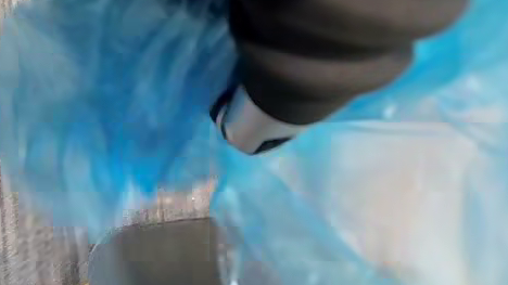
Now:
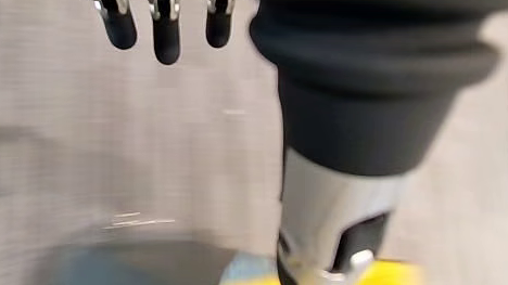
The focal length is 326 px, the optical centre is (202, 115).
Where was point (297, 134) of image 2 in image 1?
on the gripper
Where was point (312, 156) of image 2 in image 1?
on the gripper
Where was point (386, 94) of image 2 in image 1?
on the gripper
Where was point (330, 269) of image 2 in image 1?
on the gripper
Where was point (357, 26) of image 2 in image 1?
on the gripper
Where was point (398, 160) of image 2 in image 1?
on the gripper
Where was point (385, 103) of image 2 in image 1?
on the gripper
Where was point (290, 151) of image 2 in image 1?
on the gripper
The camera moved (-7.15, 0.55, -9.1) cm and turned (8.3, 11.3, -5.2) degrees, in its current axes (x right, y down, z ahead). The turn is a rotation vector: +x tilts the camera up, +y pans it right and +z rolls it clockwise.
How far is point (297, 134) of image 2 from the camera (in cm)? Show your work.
Same point in image 1: it moves with the camera, so can't triangulate
Depth: about 8.2 cm
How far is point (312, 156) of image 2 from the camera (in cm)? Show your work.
Same point in image 1: it moves with the camera, so can't triangulate
Depth: about 8.2 cm
